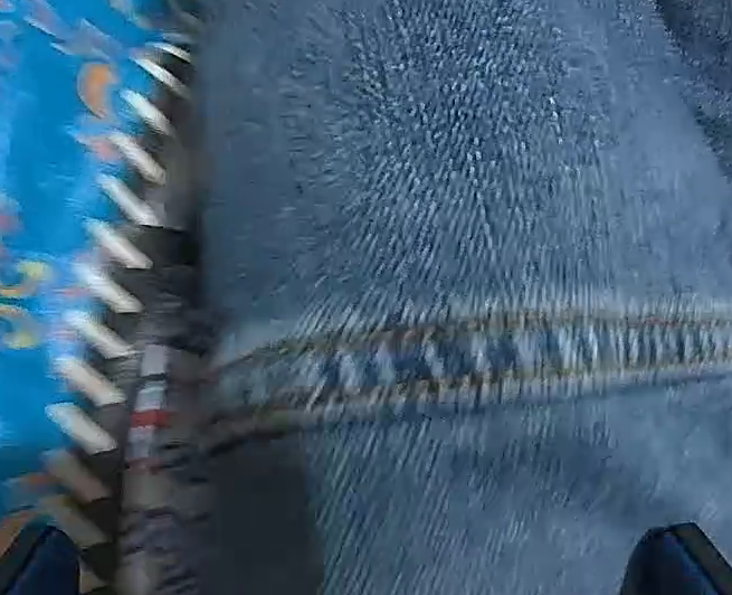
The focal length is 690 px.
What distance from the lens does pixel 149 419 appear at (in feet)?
0.458

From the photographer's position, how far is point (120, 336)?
143 millimetres

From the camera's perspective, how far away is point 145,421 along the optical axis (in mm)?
139

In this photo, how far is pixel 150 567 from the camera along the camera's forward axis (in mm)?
128

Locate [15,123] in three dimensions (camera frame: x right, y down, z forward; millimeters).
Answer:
(-82, -42, 144)

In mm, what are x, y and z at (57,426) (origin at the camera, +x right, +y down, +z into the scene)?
(-63, 26, 130)

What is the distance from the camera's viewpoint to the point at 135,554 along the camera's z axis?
0.420ft

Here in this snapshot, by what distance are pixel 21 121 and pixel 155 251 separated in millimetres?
46

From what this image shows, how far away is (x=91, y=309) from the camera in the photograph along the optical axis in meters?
0.141

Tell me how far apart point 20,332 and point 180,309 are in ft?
0.121

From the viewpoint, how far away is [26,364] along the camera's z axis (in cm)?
13.0

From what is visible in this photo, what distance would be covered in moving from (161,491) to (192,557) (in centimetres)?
1.5

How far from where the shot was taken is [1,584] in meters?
0.081

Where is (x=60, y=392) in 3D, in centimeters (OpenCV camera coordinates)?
(-6.3, 1.9, 13.2)

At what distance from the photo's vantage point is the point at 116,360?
0.461ft
